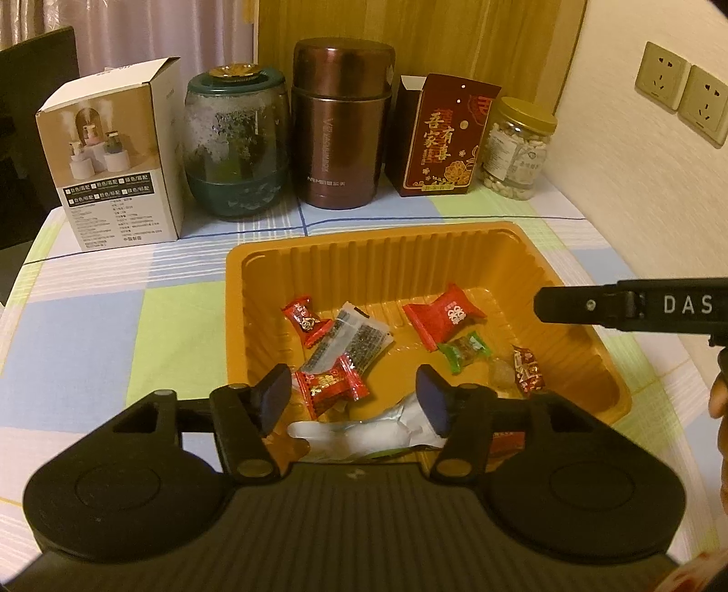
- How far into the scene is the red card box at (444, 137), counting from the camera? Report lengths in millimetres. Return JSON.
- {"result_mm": 374}
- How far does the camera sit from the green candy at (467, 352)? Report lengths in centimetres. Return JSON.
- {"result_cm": 26.4}
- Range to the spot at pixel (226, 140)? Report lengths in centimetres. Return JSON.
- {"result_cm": 29.3}
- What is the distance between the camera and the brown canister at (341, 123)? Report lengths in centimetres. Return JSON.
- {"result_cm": 32.7}
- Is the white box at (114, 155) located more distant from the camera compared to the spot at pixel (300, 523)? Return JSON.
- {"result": true}
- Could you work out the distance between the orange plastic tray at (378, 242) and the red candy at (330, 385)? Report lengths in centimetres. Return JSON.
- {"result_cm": 12.1}
